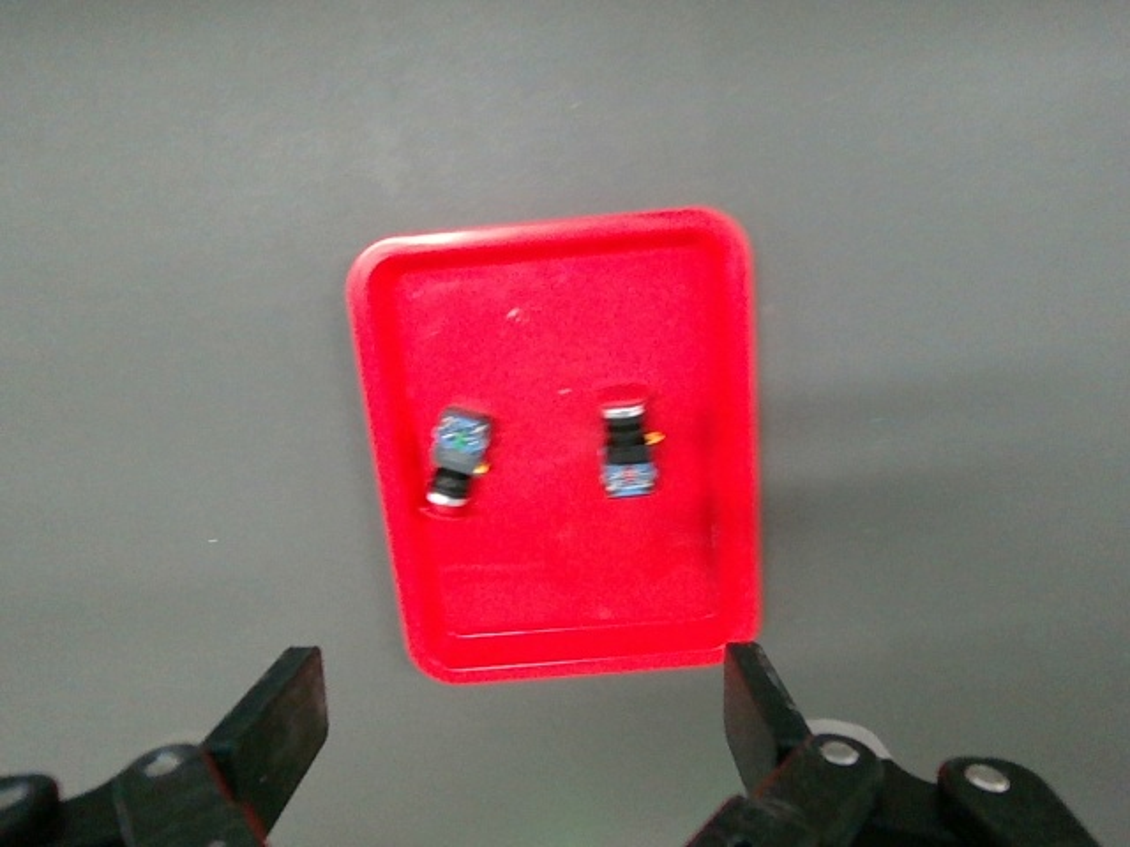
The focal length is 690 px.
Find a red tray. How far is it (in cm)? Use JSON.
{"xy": [546, 300], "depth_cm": 47.7}
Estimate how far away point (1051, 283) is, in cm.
47.4
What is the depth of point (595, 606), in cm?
53.2
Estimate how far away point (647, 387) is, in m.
0.490
